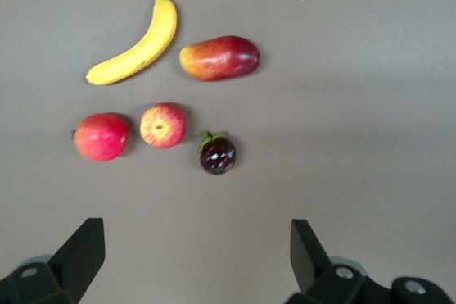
**Question:** If someone slid the apple over to the banana, would it travel up or down in the frame?
**Answer:** Up.

**Question:** To place the banana at the horizontal centre of the image, should we move it left or right?
**Answer:** Right.

**Question:** Would the gripper, opening to 15 centimetres, be wide enough for the apple?
**Answer:** Yep.

